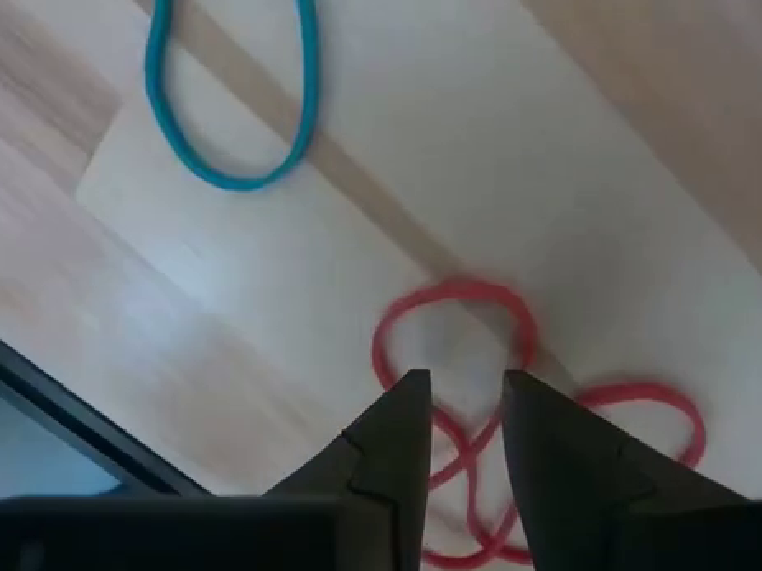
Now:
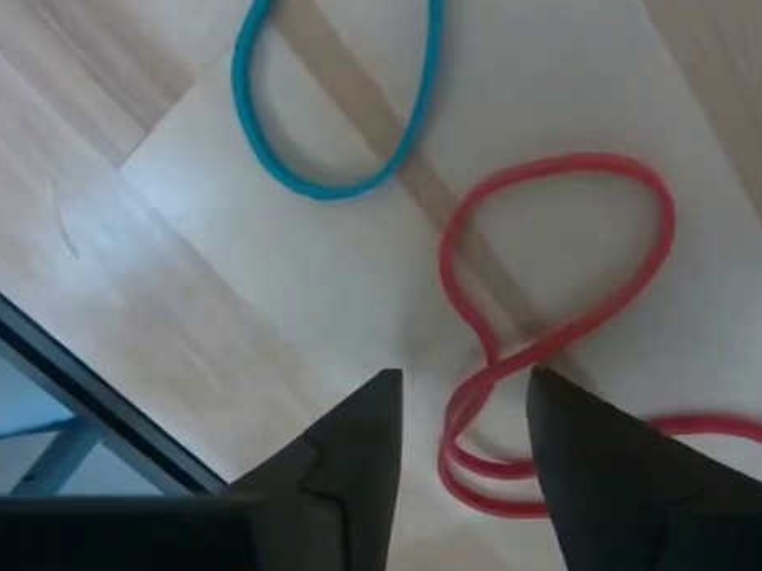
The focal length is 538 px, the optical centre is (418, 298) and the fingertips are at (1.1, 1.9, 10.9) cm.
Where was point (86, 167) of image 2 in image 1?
[52, 204]
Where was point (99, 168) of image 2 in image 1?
[61, 202]
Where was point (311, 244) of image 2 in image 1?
[247, 234]
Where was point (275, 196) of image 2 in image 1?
[208, 196]
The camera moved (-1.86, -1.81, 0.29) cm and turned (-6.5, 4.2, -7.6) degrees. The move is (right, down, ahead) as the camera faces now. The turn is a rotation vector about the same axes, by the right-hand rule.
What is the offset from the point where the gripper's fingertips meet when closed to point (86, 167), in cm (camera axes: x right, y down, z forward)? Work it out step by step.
Match in image 1: (52, 204)
Lens distortion: small
Corrected for the turn = (52, 204) rotated by (6.5, -4.2, 7.6) degrees = (-1, 77)
Parallax in y = 77 − 167 = -90 px
Pixels from centre = 77 − 298 = -221 px
Depth = (focal length × move down − pixels from centre × move ahead) / parallax = (538 × (-1.81) − (-221) × 0.29) / (-90) = (-973.78 − (-64.09)) / (-90) = -909.69 / (-90) = 10.1 cm
Right of the camera = (x − centre x) × depth / focal length = (86 − 418) × 10.1 / 538 = -6.2 cm
Down from the camera = (y − centre y) × depth / focal length = (167 − 298) × 10.1 / 538 = -2.5 cm
From the fingertips = (right, down, depth) − fingertips = (-6.2, -2.5, 10.1) − (1.1, 1.9, 10.9) = (-7.3, -4.4, -0.8) cm
If I closed now, would that point be between the fingertips? no
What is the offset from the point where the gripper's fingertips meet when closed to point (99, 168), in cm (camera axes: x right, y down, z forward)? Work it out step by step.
Match in image 1: (61, 202)
Lens distortion: small
Corrected for the turn = (61, 202) rotated by (6.5, -4.2, 7.6) degrees = (10, 76)
Parallax in y = 76 − 168 = -92 px
Pixels from centre = 76 − 298 = -222 px
Depth = (focal length × move down − pixels from centre × move ahead) / parallax = (538 × (-1.81) − (-222) × 0.29) / (-92) = (-973.78 − (-64.38)) / (-92) = -909.4 / (-92) = 9.9 cm
Right of the camera = (x − centre x) × depth / focal length = (99 − 418) × 9.9 / 538 = -5.9 cm
Down from the camera = (y − centre y) × depth / focal length = (168 − 298) × 9.9 / 538 = -2.4 cm
From the fingertips = (right, down, depth) − fingertips = (-5.9, -2.4, 9.9) − (1.1, 1.9, 10.9) = (-7.0, -4.3, -1.0) cm
If I closed now, would that point be between the fingertips? no
